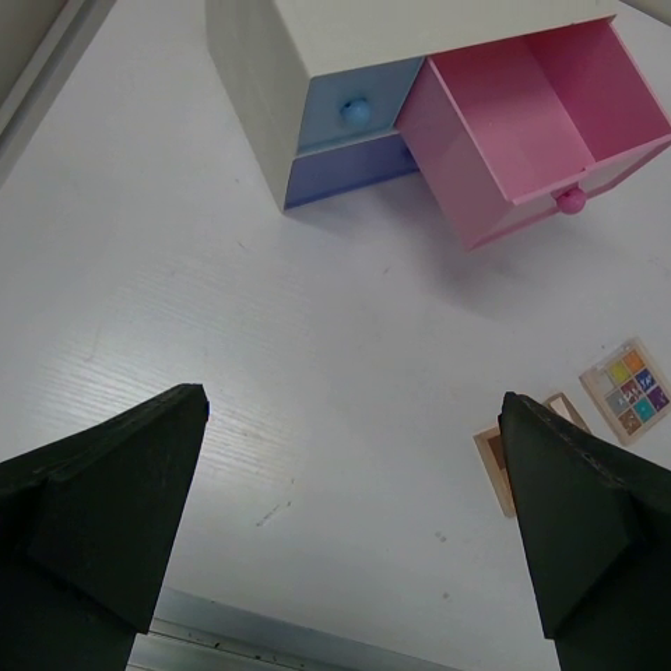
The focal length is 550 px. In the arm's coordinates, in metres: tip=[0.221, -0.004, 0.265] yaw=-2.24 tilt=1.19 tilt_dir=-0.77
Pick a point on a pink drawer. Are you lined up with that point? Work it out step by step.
Pink drawer: at (519, 126)
Where the gripper would land if lowered straight down: (269, 466)
Gap right in the picture ≈ 0.161 m
Gap up in the picture ≈ 0.247 m
Picture right, in the arm's axes = (cos(yaw), sin(yaw)) = (cos(-2.24), sin(-2.24)) = (-0.620, -0.784)
Picture up, in the arm's axes = (-sin(yaw), cos(yaw)) = (0.784, -0.620)
Move = gap right · picture right + gap up · picture up = 0.161 · (-0.620, -0.784) + 0.247 · (0.784, -0.620) = (0.094, -0.279) m
Goal = tip + move = (0.221, -0.004) + (0.094, -0.279) = (0.315, -0.283) m
Length of the move = √(0.094² + (-0.279)²) = 0.294 m
Lined up (within 0.02 m)? 0.294 ≥ 0.02, so no
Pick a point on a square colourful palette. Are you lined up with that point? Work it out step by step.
Square colourful palette: at (628, 387)
Where the gripper would land if lowered straight down: (269, 466)
Gap right in the picture ≈ 0.305 m
Gap up in the picture ≈ 0.075 m
Picture right, in the arm's axes = (cos(yaw), sin(yaw)) = (cos(-2.24), sin(-2.24)) = (-0.620, -0.784)
Picture up, in the arm's axes = (-sin(yaw), cos(yaw)) = (0.784, -0.620)
Move = gap right · picture right + gap up · picture up = 0.305 · (-0.620, -0.784) + 0.075 · (0.784, -0.620) = (-0.130, -0.286) m
Goal = tip + move = (0.221, -0.004) + (-0.130, -0.286) = (0.091, -0.290) m
Length of the move = √((-0.130)² + (-0.286)²) = 0.314 m
Lined up (within 0.02 m)? 0.314 ≥ 0.02, so no
